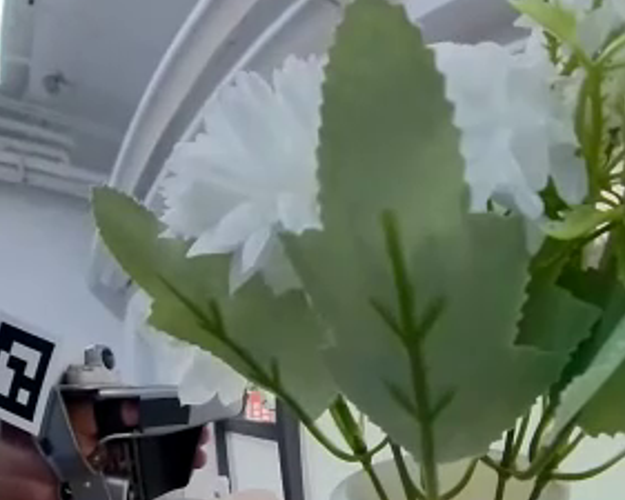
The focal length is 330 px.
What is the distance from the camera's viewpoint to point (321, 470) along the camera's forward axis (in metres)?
1.347

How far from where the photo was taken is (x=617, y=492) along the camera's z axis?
429mm

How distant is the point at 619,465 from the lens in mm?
454

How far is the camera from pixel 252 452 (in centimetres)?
184.0

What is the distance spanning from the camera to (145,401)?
232 millimetres

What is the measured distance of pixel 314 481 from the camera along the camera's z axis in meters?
1.367
